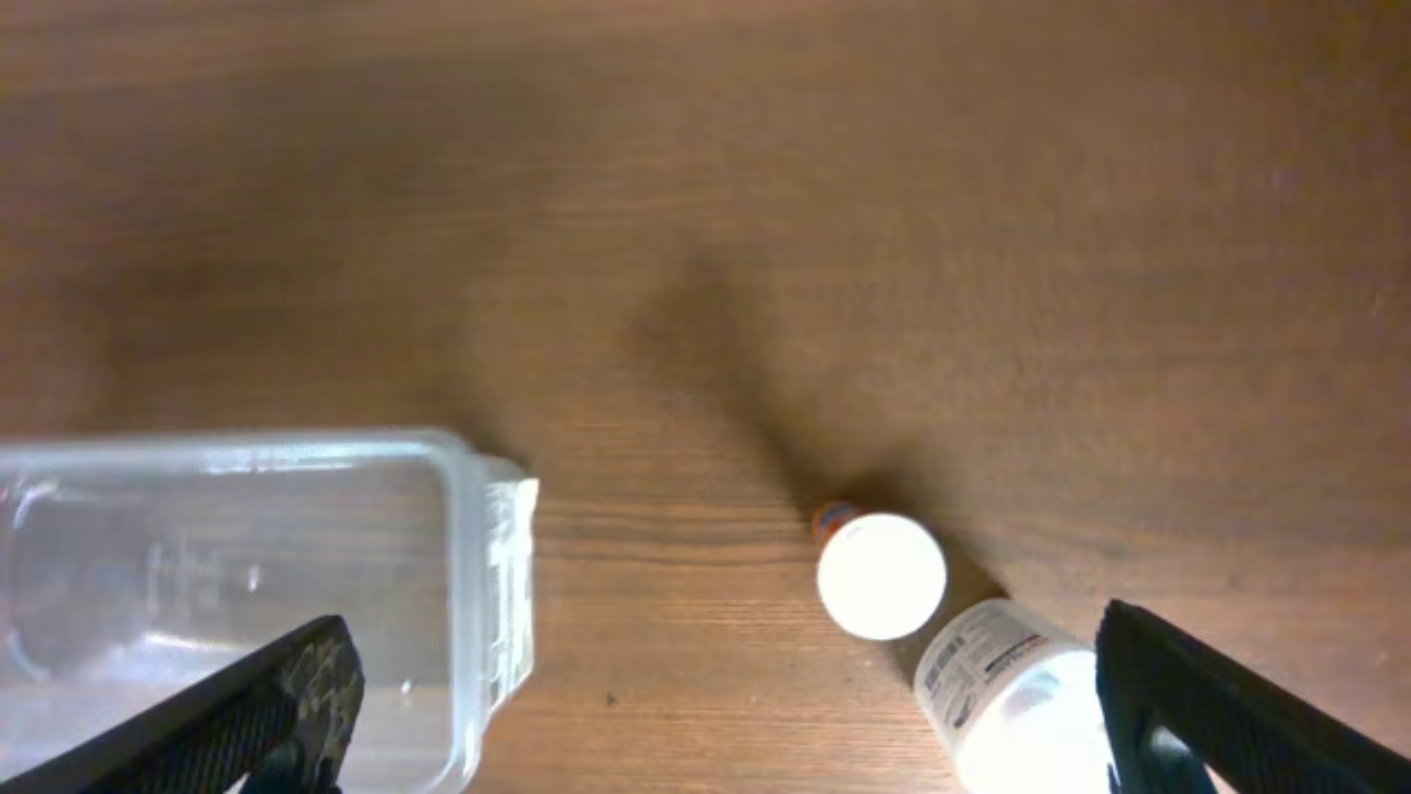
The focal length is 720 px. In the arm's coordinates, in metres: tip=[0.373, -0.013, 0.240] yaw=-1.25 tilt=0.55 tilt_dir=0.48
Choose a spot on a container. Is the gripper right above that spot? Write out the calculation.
Container: at (188, 541)
Going straight down, the gripper lands at: (750, 525)
Offset right in the picture ~ -0.294 m
Offset up in the picture ~ -0.014 m
Picture right, in the arm's axes = (cos(yaw), sin(yaw)) = (cos(-1.25), sin(-1.25)) = (0.315, -0.949)
Picture up, in the arm's axes = (-sin(yaw), cos(yaw)) = (0.949, 0.315)
Move = offset right * picture right + offset up * picture up = -0.294 * (0.315, -0.949) + (-0.014) * (0.949, 0.315) = (-0.106, 0.275) m
Target = tip + move = (0.373, -0.013) + (-0.106, 0.275) = (0.267, 0.262) m
Length of the move = sqrt((-0.106)**2 + 0.275**2) = 0.295 m
Lined up (within 0.02 m)? 0.295 >= 0.02, so no
